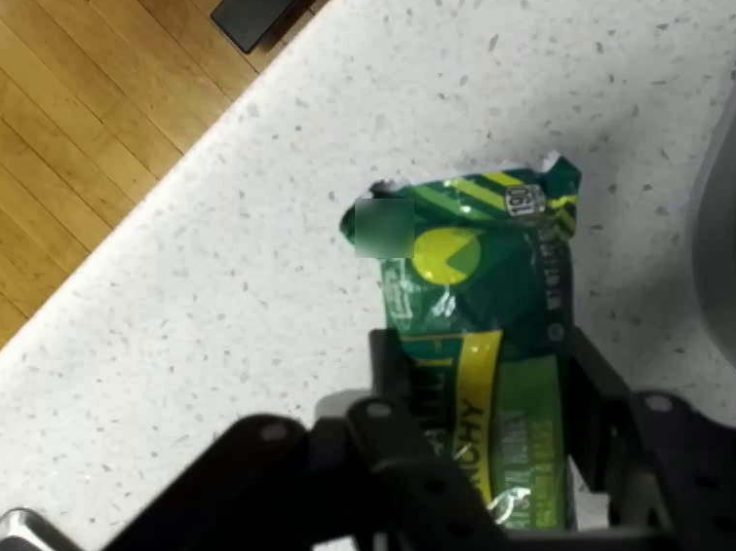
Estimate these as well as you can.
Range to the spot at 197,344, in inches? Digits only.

9.3

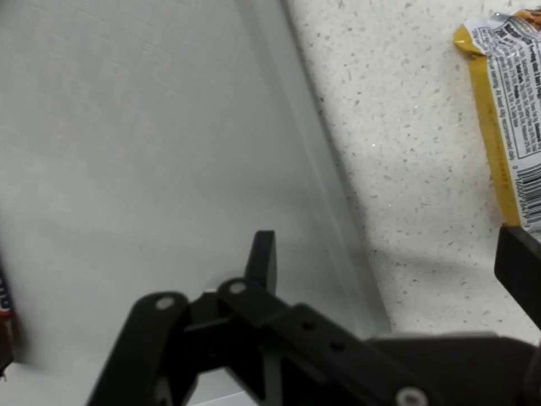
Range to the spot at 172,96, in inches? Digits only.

8.5

